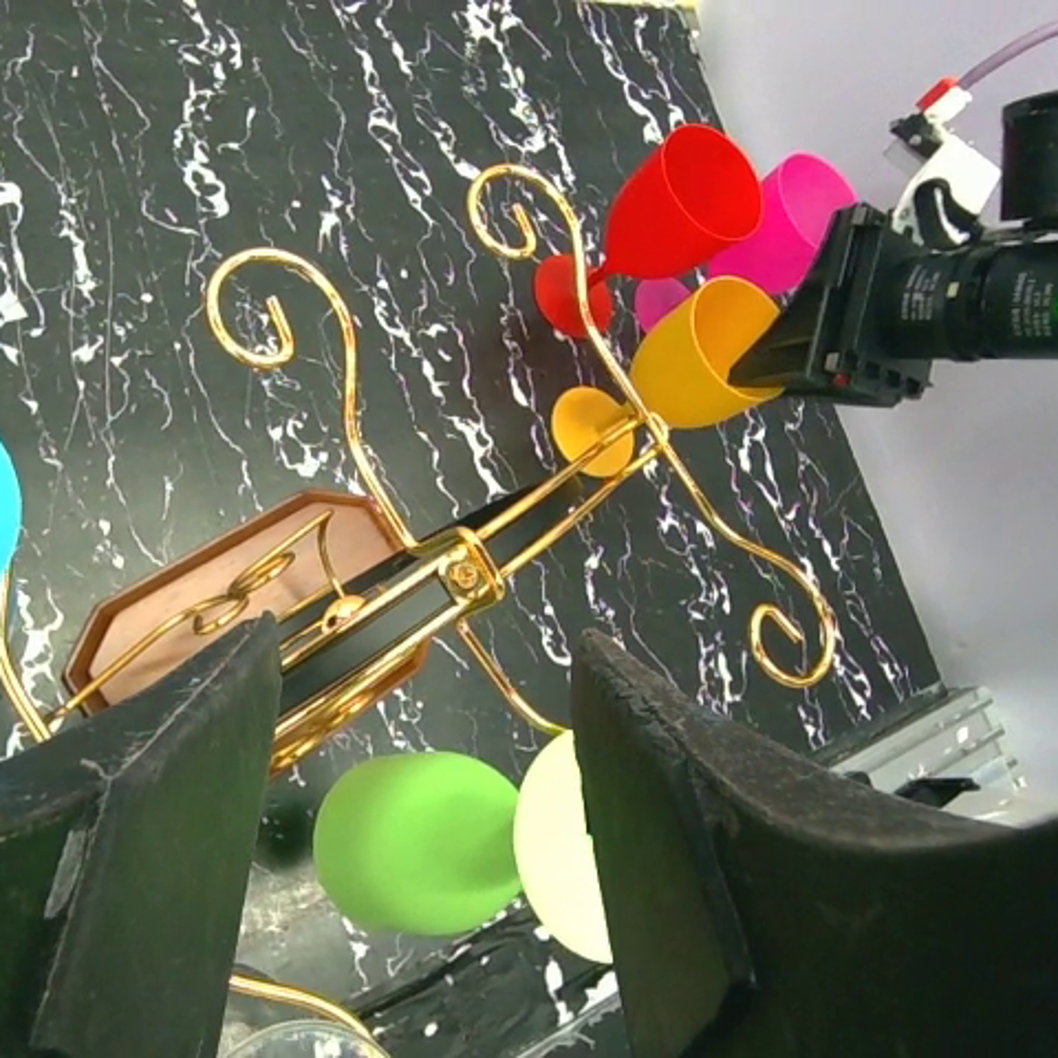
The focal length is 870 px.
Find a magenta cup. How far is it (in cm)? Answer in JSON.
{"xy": [803, 192], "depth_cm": 61.9}
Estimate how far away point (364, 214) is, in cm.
63.6
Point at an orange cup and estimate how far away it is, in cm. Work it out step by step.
Location: (684, 358)
Edge pixels: (685, 303), (736, 413)
Size in the image = sqrt((736 - 685)**2 + (413 - 303)**2) = 121 px
True size ~ 7.6 cm
Distance from the camera = focal length * true size / size in the image = 870 * 7.6 / 121 = 54.6 cm
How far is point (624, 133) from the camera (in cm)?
78.1
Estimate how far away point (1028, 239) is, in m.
0.414
